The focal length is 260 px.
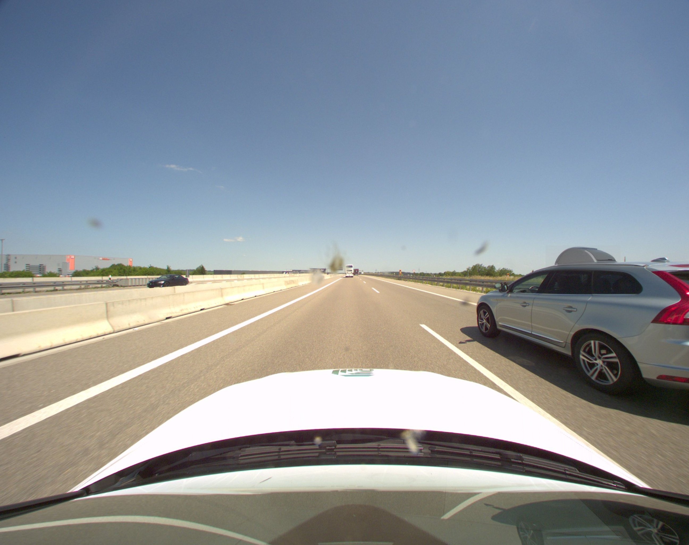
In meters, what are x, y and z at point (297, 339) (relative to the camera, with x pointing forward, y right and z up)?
(5.83, -1.18, -1.53)

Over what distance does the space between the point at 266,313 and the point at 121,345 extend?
4.50 meters

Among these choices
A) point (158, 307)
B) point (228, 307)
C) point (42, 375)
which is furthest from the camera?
point (228, 307)

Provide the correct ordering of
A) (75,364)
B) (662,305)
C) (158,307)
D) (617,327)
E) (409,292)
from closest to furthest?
(662,305)
(617,327)
(75,364)
(158,307)
(409,292)

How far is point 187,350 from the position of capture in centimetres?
517

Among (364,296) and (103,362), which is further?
(364,296)

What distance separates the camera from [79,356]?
4.91 m

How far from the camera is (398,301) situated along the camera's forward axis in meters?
13.5

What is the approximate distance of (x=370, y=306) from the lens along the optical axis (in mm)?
11362

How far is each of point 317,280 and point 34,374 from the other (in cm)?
4365

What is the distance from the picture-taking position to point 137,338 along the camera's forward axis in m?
6.25

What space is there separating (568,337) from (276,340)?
5378 mm

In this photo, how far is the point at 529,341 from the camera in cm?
452

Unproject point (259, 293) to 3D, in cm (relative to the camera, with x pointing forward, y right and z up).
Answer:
(1760, -616, -150)

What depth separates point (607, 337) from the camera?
3144mm

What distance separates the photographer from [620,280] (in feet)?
10.6

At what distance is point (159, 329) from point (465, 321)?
348 inches

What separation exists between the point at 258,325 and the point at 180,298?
431 centimetres

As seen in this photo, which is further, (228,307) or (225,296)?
(225,296)

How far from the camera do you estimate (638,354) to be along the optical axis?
9.17 ft

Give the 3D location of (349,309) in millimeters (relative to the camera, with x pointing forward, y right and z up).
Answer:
(11004, 28, -1599)

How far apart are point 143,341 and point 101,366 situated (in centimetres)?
171
